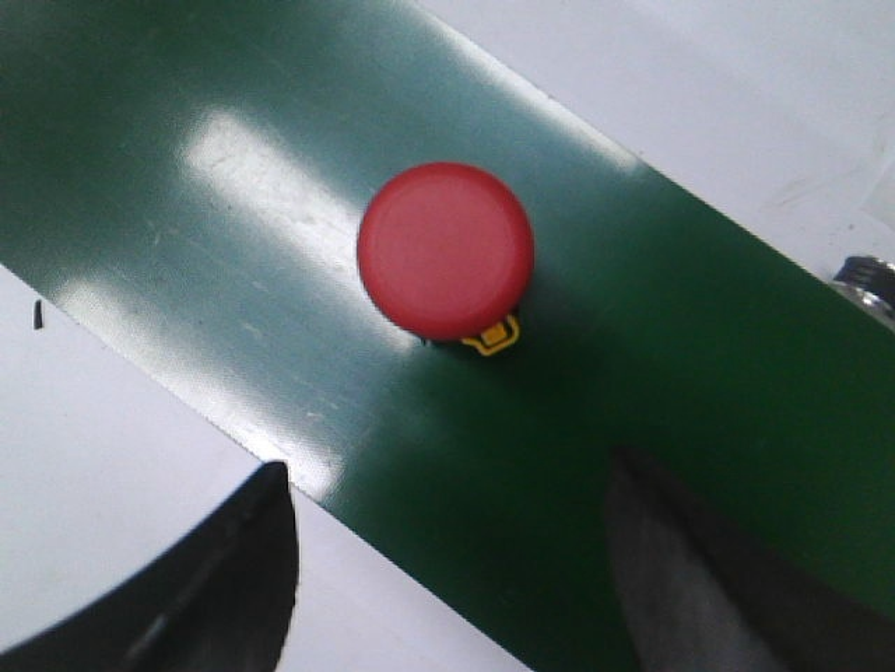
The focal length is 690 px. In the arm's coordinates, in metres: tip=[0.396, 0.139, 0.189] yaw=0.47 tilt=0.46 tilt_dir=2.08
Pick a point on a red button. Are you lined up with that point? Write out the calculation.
Red button: at (445, 244)
Spot straight below the gripper: (465, 453)
Gap right in the picture ~ 0.000 m
Gap up in the picture ~ 0.037 m
Picture right, in the arm's axes = (cos(yaw), sin(yaw)) = (cos(0.47), sin(0.47)) = (0.892, 0.453)
Picture up, in the arm's axes = (-sin(yaw), cos(yaw)) = (-0.453, 0.892)
Move = gap right * picture right + gap up * picture up = 0.000 * (0.892, 0.453) + 0.037 * (-0.453, 0.892) = (-0.017, 0.033) m
New position = tip + move = (0.396, 0.139) + (-0.017, 0.033) = (0.379, 0.172) m
Length of the move = sqrt((-0.017)**2 + 0.033**2) = 0.037 m
Lined up (within 0.02 m)? 0.037 >= 0.02, so no
